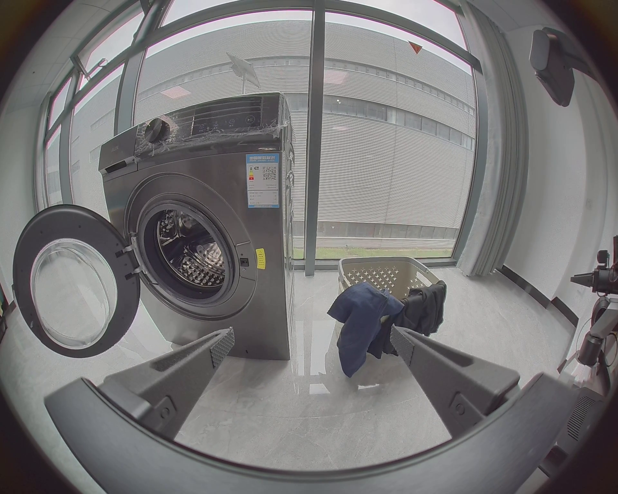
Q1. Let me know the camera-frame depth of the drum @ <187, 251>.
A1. 619mm.

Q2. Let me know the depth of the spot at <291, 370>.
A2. 555mm.

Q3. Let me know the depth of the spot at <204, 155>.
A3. 285mm.

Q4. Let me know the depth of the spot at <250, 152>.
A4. 290mm.

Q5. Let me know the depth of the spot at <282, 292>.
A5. 430mm.

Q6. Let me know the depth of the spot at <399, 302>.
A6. 449mm.

